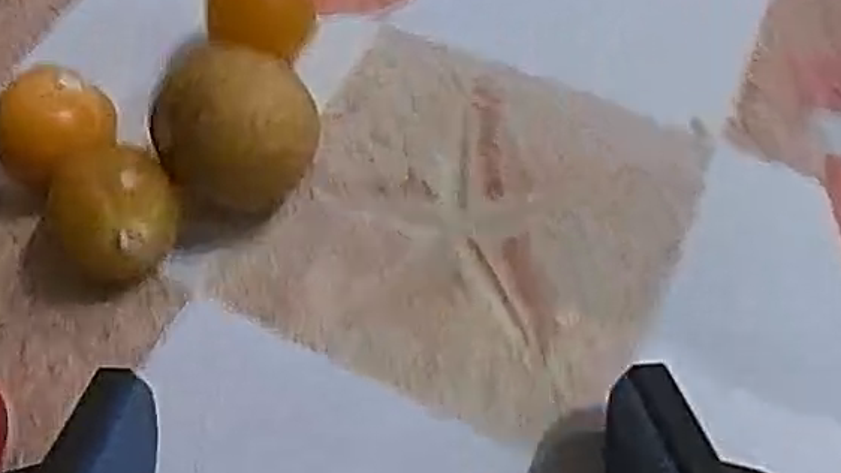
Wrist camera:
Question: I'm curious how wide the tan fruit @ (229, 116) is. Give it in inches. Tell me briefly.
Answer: In reality, the tan fruit @ (229, 116) is 1.0 in wide.

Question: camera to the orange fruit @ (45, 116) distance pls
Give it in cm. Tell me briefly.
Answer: The orange fruit @ (45, 116) is at a depth of 14.5 cm.

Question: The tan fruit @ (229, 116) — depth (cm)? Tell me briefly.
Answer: The z-distance from the camera to the tan fruit @ (229, 116) is 13.7 cm.

